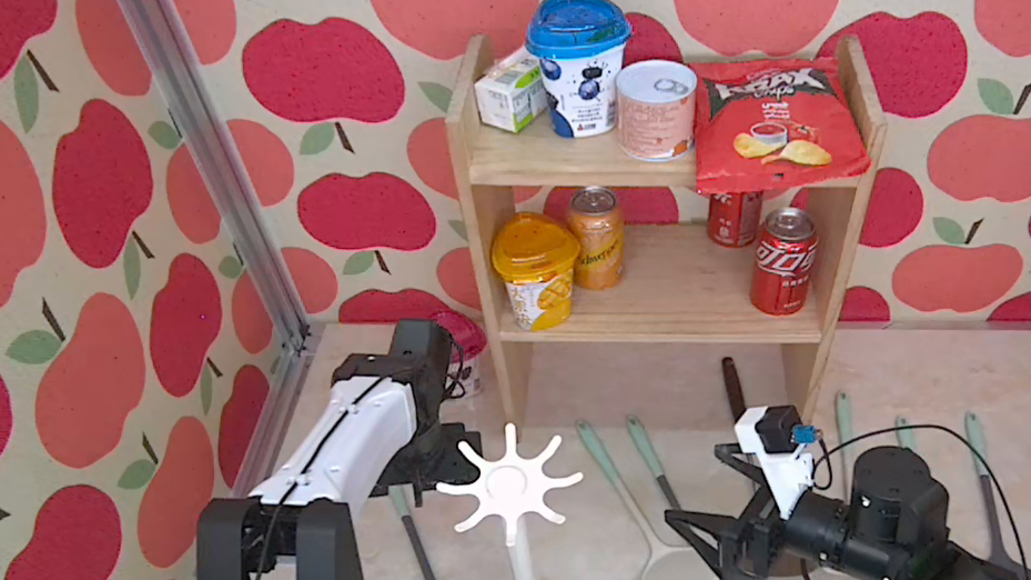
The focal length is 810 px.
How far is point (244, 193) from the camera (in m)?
1.08
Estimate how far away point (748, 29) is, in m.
0.94
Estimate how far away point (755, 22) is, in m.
0.93
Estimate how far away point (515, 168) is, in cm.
77.7
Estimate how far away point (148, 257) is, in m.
0.91
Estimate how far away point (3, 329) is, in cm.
69.9
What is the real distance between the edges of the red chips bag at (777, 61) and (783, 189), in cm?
15.7
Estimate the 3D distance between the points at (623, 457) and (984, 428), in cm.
49.7
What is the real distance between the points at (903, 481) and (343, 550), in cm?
40.1
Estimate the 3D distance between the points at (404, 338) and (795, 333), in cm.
43.3
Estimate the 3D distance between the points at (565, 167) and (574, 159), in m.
0.02
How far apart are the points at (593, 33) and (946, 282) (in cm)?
71.0
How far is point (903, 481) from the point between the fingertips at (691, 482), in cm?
21.4
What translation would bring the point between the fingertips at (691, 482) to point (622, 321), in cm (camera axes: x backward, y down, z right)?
-18.5, -17.0, -6.9
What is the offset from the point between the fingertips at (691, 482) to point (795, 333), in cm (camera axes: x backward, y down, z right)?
-17.1, -15.4, 13.0
